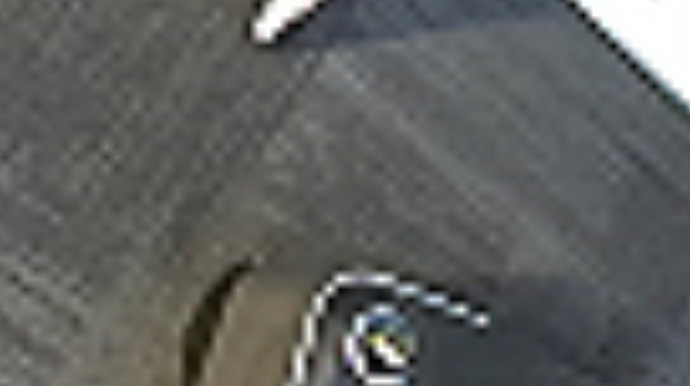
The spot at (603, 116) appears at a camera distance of 116.8 centimetres.
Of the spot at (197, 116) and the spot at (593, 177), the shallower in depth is the spot at (197, 116).
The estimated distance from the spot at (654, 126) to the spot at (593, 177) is 14.1 centimetres.
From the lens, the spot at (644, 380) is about 111.3 centimetres away.
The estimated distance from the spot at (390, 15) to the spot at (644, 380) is 54.5 centimetres.
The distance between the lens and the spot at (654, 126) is 121.3 centimetres.
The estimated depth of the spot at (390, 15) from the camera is 103.4 centimetres.
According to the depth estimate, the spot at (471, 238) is 102.9 centimetres from the camera.
